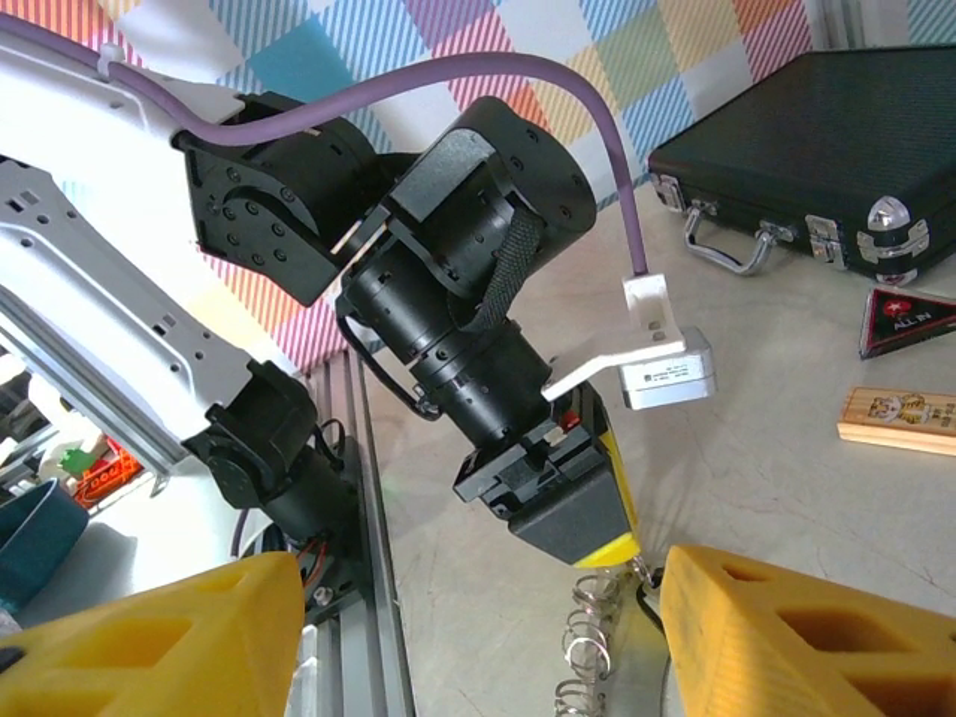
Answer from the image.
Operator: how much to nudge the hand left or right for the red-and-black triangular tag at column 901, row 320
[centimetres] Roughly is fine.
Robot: Right: 26 cm
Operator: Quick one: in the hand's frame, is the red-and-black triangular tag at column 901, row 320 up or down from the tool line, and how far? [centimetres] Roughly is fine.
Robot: Down: 6 cm
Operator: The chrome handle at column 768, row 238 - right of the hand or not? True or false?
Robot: True
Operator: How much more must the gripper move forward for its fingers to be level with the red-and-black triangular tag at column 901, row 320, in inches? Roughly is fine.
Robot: 10 in
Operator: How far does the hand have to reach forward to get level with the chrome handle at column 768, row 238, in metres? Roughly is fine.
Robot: 0.38 m
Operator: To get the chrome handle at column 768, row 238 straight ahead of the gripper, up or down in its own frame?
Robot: Down
